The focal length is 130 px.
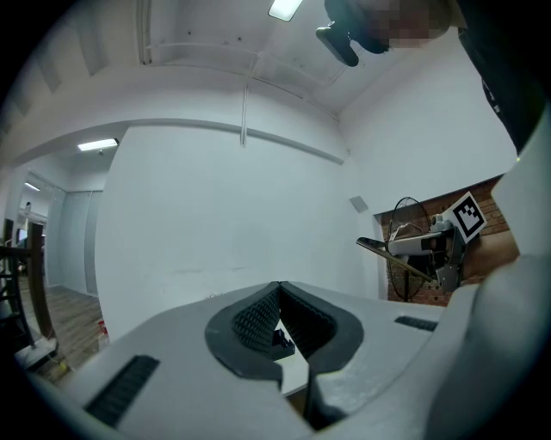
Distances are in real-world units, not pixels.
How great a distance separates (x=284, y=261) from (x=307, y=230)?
332 mm

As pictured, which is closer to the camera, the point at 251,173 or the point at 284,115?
the point at 251,173

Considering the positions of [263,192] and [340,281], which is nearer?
[263,192]

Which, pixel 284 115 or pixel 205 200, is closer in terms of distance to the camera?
pixel 205 200

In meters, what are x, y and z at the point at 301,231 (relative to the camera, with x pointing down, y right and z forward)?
(0.108, 0.211, 1.051)

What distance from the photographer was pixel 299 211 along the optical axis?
1084mm

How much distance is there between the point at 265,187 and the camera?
39.40 inches

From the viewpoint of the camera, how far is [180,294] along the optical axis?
2.006ft

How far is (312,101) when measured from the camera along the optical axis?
152.2 cm

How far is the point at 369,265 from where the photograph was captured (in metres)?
1.268

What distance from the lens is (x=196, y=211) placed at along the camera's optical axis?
762 mm

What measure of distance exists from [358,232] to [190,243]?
164.3 cm

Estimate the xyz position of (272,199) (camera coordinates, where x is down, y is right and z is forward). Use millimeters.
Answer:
(-146, -27, 1004)

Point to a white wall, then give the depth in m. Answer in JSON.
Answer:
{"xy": [216, 232], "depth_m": 0.788}

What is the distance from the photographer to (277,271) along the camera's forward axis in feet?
2.930

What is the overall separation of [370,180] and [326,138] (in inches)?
29.61

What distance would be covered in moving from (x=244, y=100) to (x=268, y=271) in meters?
1.624

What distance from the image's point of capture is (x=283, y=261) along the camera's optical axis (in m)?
0.930

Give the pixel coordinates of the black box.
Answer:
(281, 342)
